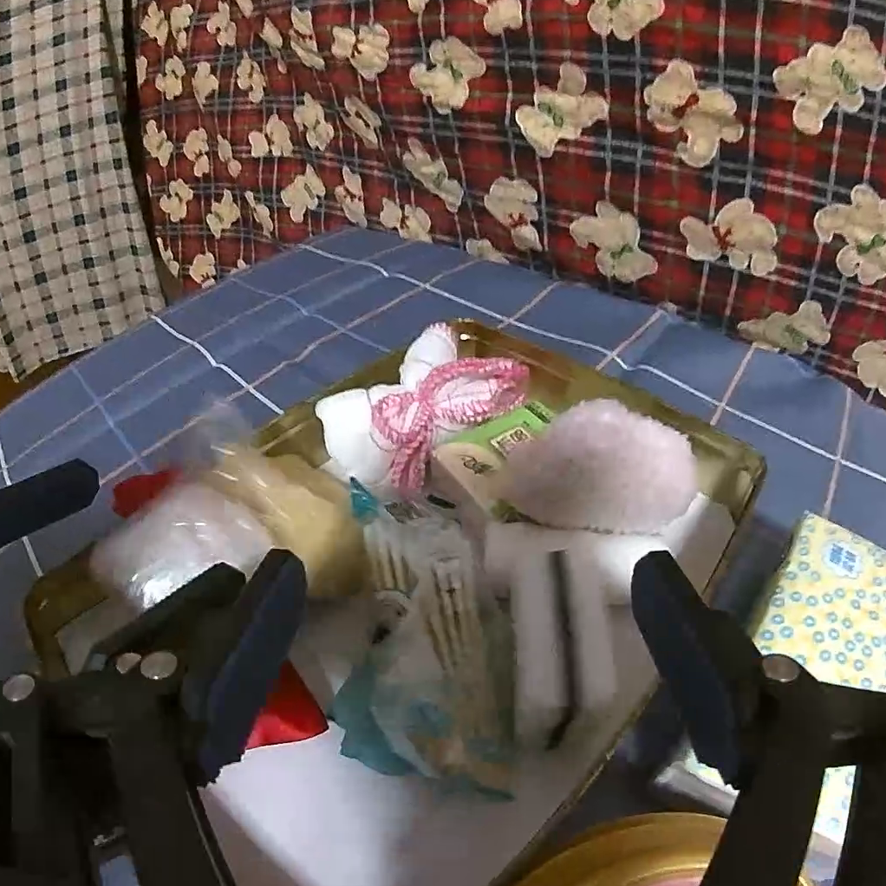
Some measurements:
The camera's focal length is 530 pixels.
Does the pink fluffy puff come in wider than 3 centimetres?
Yes

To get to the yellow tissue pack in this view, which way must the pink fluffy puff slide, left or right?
right

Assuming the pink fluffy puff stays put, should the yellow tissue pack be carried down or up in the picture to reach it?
up

